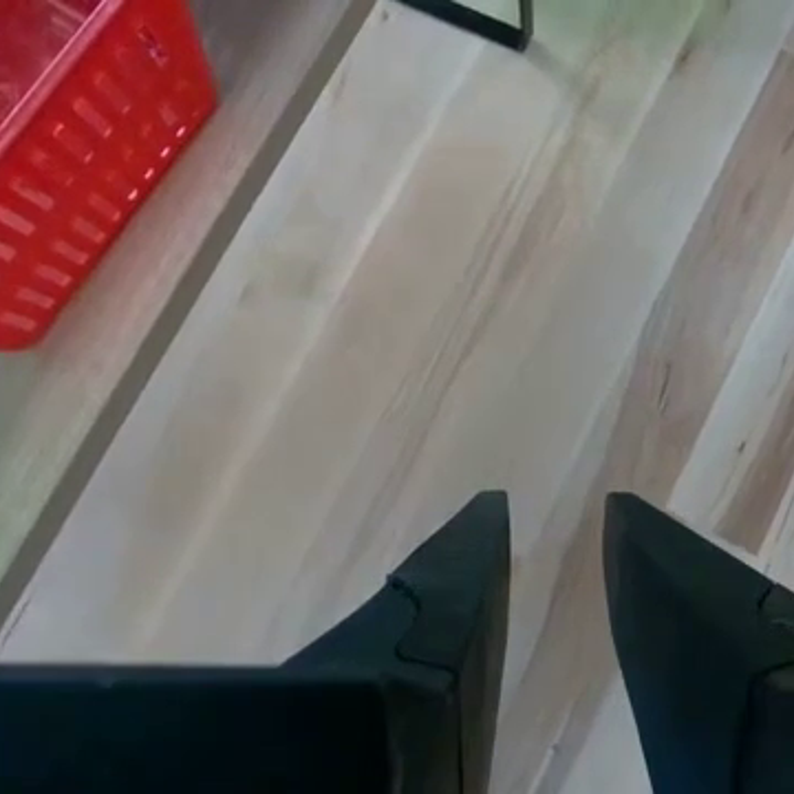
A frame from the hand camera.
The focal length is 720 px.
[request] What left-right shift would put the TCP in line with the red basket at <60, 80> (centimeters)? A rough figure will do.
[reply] 10 cm left
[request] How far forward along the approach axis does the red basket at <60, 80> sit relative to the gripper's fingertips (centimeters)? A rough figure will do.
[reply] About 6 cm
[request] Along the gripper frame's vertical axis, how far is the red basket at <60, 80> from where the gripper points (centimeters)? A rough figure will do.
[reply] 7 cm up
